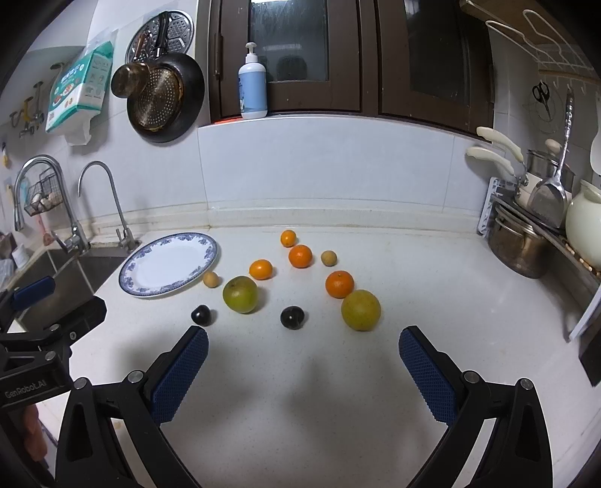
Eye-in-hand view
the green apple located at <240, 295> real width: 4.9 centimetres
true distance the blue-rimmed white plate located at <174, 259> to the green apple located at <240, 295>: 22.9 centimetres
range to the green apple located at <240, 295>: 28.6 centimetres
camera depth of the blue-rimmed white plate located at <174, 259>: 41.7 centimetres
